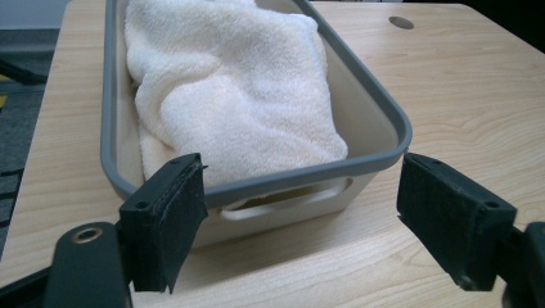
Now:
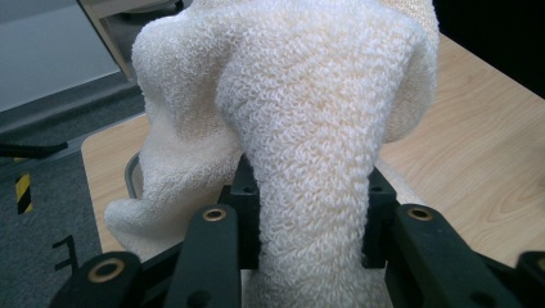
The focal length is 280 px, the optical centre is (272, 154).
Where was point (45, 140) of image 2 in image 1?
[38, 70]
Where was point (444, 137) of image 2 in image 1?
[506, 105]
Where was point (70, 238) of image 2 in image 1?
[22, 171]
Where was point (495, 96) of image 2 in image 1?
out of view
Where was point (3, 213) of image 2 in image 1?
out of view
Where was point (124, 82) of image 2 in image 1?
hidden
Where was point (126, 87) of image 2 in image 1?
hidden
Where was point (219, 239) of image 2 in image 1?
on the gripper
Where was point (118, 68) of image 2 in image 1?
hidden
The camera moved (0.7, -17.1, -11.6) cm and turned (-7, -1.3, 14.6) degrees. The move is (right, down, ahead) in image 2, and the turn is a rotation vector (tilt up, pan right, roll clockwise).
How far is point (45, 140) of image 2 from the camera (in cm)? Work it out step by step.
In image 1: (38, 70)
Lens distortion: small
Corrected for the turn = (38, 70) rotated by (7, 1.3, -14.6) degrees = (23, 97)
Shift in y = 97 - 140 = -43 px
Pixels from centre = 97 - 154 = -57 px
Depth = (focal length · move down - pixels from centre · move ahead) / shift = (280 · (-17.1) - (-57) · (-11.6)) / (-43) = (-4788 - 661.2) / (-43) = -5449.2 / (-43) = 126.7 cm
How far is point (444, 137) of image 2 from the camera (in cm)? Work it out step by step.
In image 1: (506, 105)
Lens distortion: small
Corrected for the turn = (506, 105) rotated by (7, 1.3, -14.6) degrees = (502, 5)
Shift in y = 5 - 137 = -132 px
Pixels from centre = 5 - 154 = -149 px
Depth = (focal length · move down - pixels from centre · move ahead) / shift = (280 · (-17.1) - (-149) · (-11.6)) / (-132) = (-4788 - 1728.4) / (-132) = -6516.4 / (-132) = 49.4 cm
